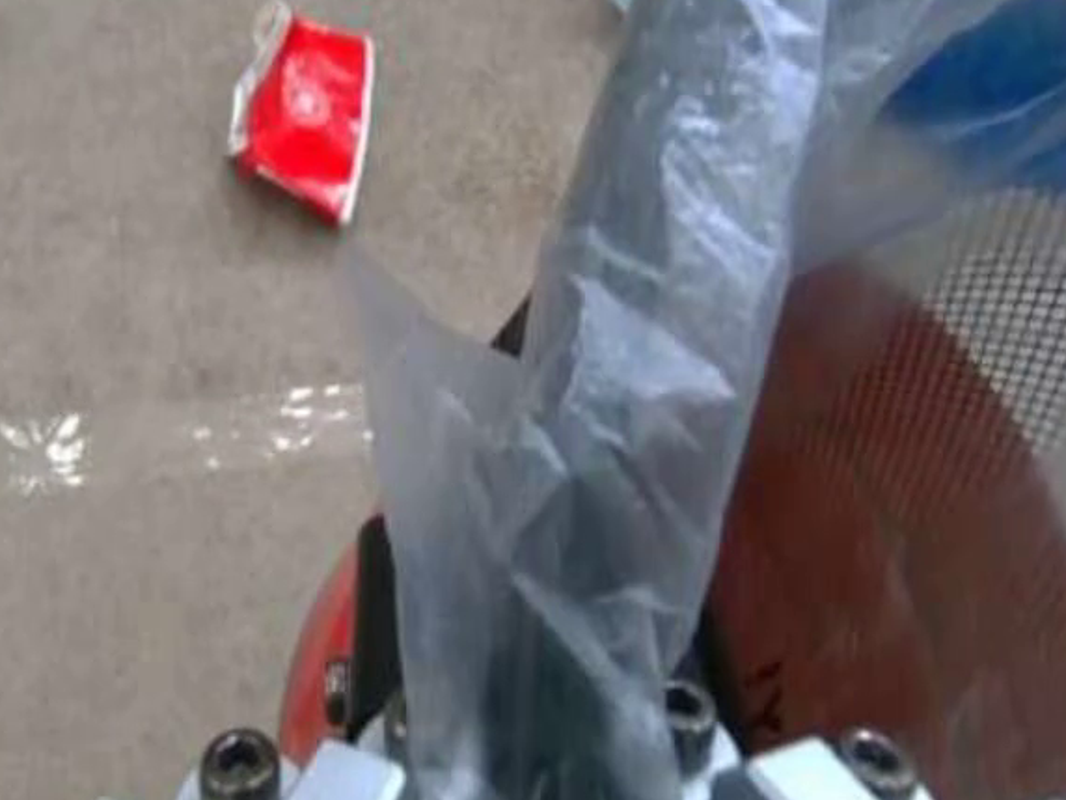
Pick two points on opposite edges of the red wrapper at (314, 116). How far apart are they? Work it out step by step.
True size: about 10.3 cm
Edge pixels: (234, 91), (369, 134)
Size in the image = sqrt((369 - 234)^2 + (134 - 91)^2) = 142 px
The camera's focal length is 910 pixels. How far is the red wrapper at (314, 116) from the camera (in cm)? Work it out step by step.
Distance = focal length * true size / size in the image = 910 * 10.3 / 142 = 66.0 cm
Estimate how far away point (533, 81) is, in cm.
76.8
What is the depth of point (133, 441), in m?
0.576
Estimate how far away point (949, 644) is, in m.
0.221
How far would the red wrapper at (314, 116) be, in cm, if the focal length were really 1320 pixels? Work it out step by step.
Distance = focal length * true size / size in the image = 1320 * 10.3 / 142 = 95.7 cm
